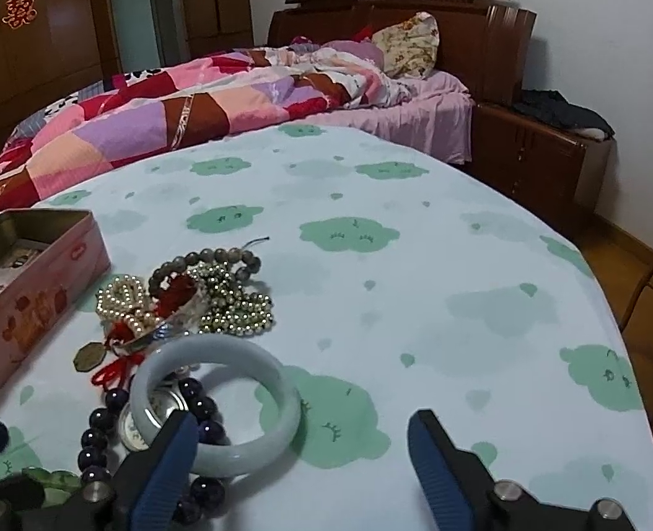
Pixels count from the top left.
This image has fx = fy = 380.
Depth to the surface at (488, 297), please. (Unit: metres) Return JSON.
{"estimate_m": 0.211}
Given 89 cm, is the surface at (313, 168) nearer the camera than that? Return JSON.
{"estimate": true}
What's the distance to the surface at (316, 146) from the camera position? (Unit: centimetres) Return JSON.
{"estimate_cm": 42.5}
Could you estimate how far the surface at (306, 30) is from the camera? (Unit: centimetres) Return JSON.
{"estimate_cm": 224.7}
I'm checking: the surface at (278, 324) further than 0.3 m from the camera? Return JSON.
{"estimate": false}
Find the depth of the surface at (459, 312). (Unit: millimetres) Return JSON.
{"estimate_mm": 203}
